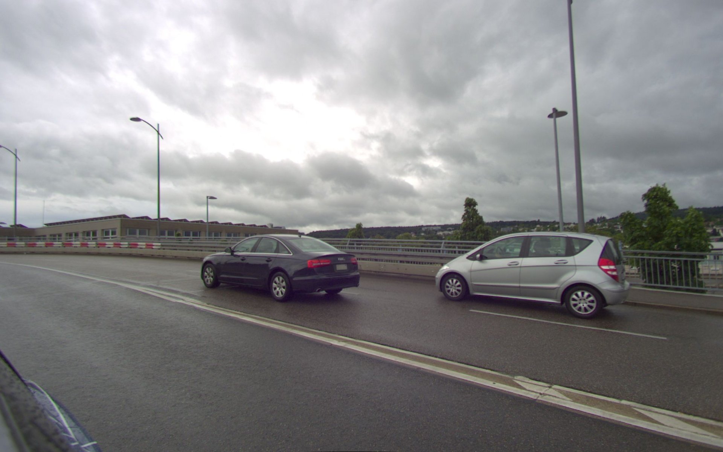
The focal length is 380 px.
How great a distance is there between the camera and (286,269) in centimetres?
797

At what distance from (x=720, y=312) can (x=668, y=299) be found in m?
2.55

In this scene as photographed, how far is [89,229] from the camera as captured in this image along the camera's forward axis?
59689 mm

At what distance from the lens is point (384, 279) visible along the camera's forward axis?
748 cm

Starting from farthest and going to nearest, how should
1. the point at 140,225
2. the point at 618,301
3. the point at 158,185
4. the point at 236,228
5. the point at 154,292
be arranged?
the point at 236,228 > the point at 140,225 > the point at 158,185 > the point at 154,292 > the point at 618,301

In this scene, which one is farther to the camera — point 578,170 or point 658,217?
point 658,217

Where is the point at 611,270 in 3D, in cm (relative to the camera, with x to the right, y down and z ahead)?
(450, 78, 661)

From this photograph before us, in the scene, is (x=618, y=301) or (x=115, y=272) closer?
(x=618, y=301)

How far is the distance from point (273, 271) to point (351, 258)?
2.08 metres

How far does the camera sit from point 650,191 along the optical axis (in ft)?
35.9

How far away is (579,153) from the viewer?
31.5 feet

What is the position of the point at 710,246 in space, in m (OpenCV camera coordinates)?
(9.07, 0.53, 9.61)

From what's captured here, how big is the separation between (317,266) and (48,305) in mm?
5771

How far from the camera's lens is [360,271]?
7.24 metres

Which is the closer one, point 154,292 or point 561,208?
point 154,292

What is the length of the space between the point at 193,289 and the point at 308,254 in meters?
3.23

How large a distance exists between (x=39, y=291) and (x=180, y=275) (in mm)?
4228

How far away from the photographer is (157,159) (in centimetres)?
2506

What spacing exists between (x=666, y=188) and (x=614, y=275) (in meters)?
6.36

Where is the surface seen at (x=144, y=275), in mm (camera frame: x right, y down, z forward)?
(-7644, 1772, 13591)

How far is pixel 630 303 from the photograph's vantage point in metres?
6.49

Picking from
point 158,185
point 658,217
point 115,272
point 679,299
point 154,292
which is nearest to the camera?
point 679,299

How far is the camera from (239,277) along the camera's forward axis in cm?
910
